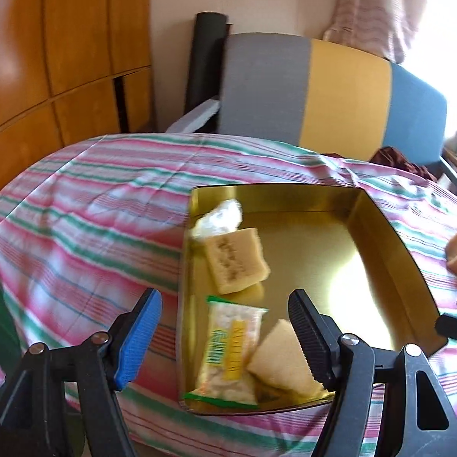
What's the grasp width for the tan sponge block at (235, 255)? 59 millimeters
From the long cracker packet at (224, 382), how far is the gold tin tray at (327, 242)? 237 millimeters
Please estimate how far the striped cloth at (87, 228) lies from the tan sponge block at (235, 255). 242 millimeters
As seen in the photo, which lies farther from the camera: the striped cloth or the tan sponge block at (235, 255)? the striped cloth
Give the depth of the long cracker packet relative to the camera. 159 millimeters
